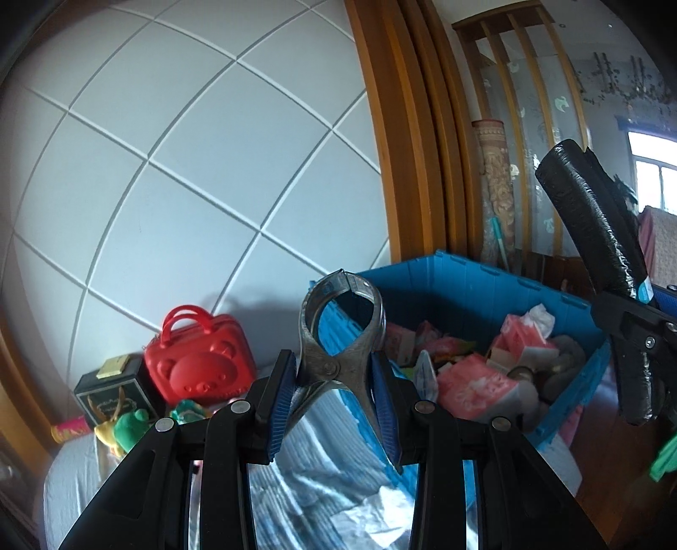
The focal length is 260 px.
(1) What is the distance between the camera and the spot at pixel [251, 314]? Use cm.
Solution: 77.8cm
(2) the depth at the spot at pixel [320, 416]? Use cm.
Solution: 58.6cm
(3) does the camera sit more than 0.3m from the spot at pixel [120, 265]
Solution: yes
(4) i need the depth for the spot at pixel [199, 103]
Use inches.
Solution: 21.1in
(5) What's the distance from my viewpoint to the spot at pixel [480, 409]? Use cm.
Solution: 22.6cm
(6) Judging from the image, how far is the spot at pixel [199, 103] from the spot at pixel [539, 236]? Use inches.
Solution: 65.7in
